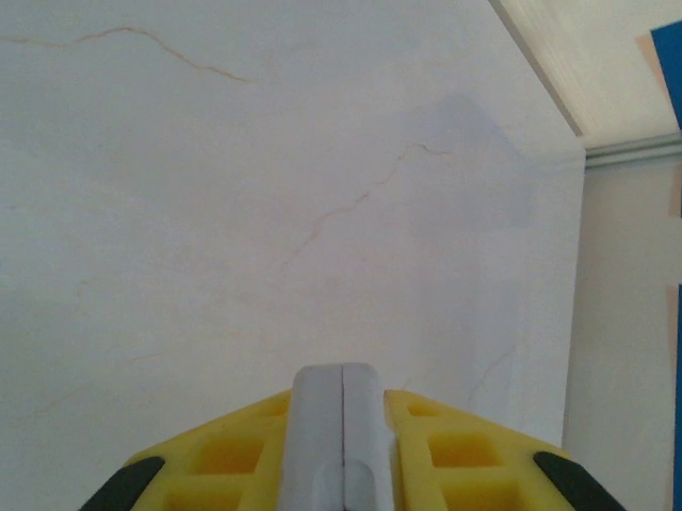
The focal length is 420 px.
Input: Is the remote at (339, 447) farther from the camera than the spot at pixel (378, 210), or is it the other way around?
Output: The spot at pixel (378, 210) sits farther back.
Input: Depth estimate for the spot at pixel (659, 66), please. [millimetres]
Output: It's roughly 566 millimetres from the lens.
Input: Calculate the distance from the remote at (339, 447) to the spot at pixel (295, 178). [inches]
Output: Around 9.3 inches.
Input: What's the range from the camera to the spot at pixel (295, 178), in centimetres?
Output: It's roughly 28.2 centimetres from the lens.
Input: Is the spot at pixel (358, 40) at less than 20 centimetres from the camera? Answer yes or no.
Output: no
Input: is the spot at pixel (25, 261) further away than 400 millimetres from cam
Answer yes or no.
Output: no
